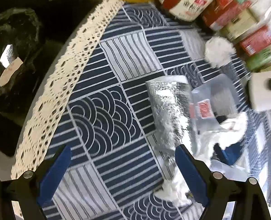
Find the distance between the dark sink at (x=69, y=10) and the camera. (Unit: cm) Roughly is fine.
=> Roughly 23 cm.
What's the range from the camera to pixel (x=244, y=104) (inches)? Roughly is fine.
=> Roughly 11 in.
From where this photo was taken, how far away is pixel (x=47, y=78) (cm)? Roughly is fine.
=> Roughly 15 cm.
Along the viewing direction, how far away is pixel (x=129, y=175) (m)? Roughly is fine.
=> Roughly 0.16 m.
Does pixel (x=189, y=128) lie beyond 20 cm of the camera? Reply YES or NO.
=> NO.
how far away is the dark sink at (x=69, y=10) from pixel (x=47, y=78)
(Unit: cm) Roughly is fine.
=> Roughly 20 cm.
